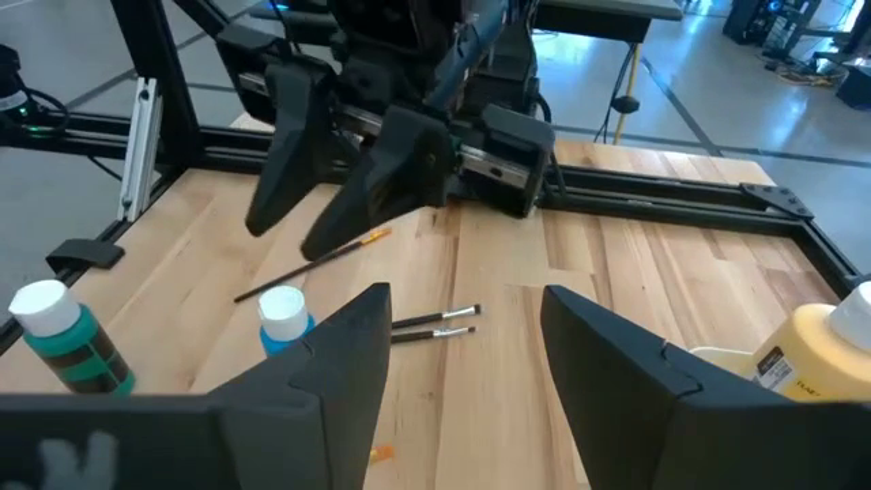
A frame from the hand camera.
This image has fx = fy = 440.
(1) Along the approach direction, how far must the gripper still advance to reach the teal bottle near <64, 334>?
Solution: about 13.0 cm
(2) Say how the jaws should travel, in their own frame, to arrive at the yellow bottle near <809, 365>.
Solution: right: 17.7 cm, then down: 7.5 cm, then forward: 8.7 cm
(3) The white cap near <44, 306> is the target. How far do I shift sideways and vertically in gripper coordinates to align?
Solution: left: 23.1 cm, then down: 6.3 cm
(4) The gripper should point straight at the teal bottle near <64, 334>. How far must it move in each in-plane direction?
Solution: left: 23.1 cm, then down: 8.5 cm
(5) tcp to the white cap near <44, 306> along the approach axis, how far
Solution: about 12.5 cm
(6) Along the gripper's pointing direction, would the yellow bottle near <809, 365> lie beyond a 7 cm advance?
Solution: yes
